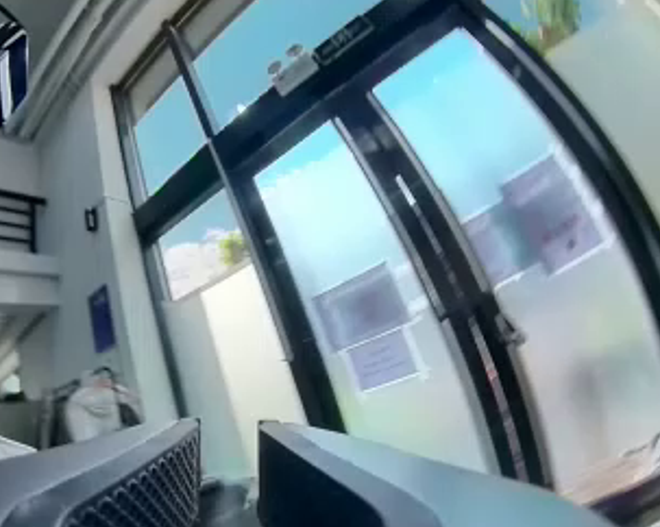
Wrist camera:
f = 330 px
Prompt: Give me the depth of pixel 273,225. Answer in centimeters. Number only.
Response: 168.0

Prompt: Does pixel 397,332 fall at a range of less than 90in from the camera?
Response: Yes.

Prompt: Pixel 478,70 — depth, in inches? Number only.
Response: 53.6

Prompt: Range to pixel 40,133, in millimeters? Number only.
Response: 2167

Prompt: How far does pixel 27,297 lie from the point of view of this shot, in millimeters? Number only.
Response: 1702

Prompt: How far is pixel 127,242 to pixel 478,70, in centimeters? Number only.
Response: 214.9

